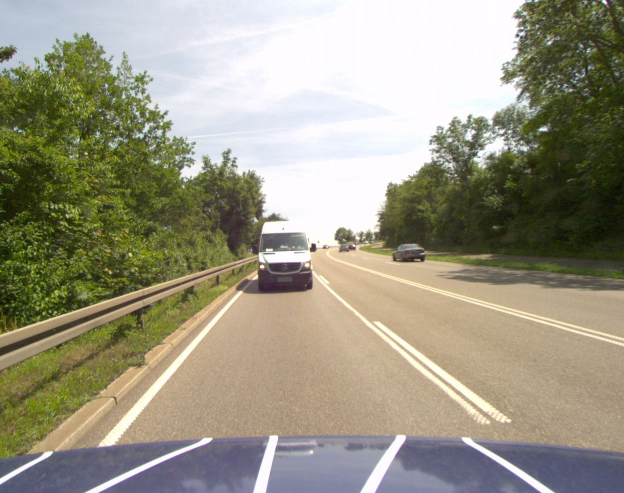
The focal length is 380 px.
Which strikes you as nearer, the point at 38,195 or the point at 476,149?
the point at 38,195

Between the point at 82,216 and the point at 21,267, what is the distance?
3.04 m

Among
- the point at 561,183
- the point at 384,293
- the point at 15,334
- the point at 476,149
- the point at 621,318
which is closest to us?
the point at 15,334

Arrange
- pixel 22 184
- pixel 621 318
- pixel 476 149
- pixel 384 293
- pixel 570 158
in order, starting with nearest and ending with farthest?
pixel 22 184 < pixel 621 318 < pixel 384 293 < pixel 570 158 < pixel 476 149

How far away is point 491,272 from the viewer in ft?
63.1

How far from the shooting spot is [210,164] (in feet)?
106

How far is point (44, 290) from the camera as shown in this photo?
6.39m

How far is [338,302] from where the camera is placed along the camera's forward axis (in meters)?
10.9

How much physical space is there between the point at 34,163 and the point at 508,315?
10028mm

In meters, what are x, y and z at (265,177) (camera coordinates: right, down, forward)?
(-4.94, -6.90, 37.68)

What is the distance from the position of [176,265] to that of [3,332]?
8.86 metres

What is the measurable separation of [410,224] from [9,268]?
7036 centimetres

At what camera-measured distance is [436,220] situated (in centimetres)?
5502

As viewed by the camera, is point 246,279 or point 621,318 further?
point 246,279

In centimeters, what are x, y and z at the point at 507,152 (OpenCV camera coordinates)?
(2307, -1131, 4809)

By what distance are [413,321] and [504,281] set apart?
9014 millimetres

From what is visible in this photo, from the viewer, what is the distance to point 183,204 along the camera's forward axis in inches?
709

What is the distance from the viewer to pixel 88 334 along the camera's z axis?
449cm

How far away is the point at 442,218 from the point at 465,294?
44.3 meters

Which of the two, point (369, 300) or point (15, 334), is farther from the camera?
point (369, 300)

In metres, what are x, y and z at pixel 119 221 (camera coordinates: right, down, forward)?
(-5.94, -0.77, 10.93)

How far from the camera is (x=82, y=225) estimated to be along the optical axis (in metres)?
8.02

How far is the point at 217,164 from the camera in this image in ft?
107
